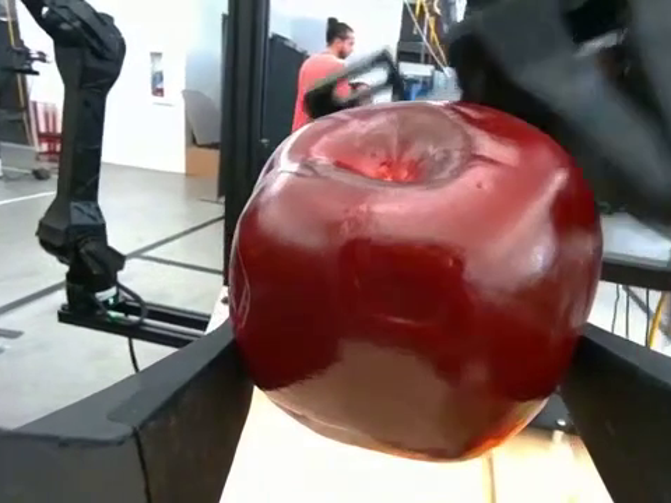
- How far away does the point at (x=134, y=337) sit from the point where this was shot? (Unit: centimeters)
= 66.2
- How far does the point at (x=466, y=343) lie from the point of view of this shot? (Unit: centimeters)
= 7.1
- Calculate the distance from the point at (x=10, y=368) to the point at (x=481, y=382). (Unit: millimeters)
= 2311
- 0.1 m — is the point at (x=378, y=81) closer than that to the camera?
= No.
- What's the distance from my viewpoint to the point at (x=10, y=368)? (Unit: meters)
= 1.911
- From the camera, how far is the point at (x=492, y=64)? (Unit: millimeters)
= 127
